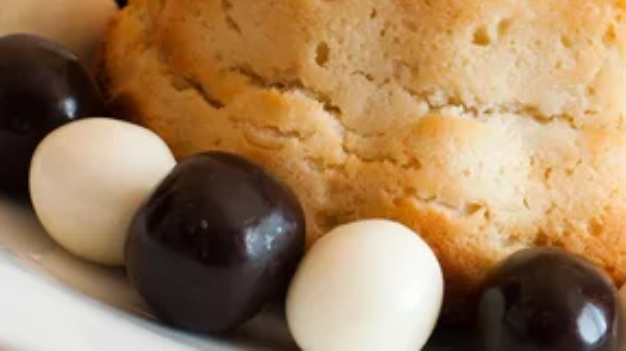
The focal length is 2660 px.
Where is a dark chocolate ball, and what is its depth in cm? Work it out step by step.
Pixel: (214, 243)
Edges: (151, 308), (275, 179)
Size in pixels = sqrt((275 - 151)**2 + (308 - 179)**2) = 179 px
True size ~ 1.8 cm
Depth = focal length * true size / size in pixels = 2660 * 1.8 / 179 = 26.7 cm
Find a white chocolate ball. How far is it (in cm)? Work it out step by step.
Pixel: (94, 184)
Edges: (59, 243), (131, 125)
Size in pixels = sqrt((131 - 59)**2 + (243 - 125)**2) = 138 px
True size ~ 1.4 cm
Depth = focal length * true size / size in pixels = 2660 * 1.4 / 138 = 27.0 cm
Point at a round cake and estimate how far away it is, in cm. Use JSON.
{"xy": [454, 59], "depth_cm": 28.9}
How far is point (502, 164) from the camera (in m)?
0.292
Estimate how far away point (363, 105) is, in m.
0.291
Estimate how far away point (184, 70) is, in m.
0.298
